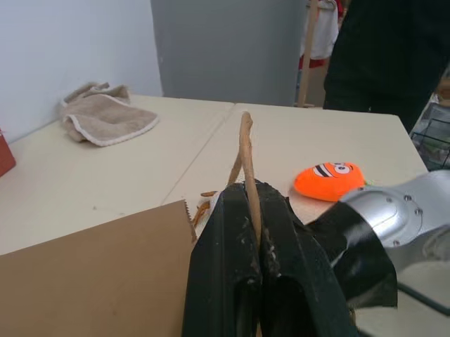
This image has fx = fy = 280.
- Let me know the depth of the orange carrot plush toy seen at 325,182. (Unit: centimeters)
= 34.9
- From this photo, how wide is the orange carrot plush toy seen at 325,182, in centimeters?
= 5.0
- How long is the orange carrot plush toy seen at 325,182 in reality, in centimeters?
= 8.6
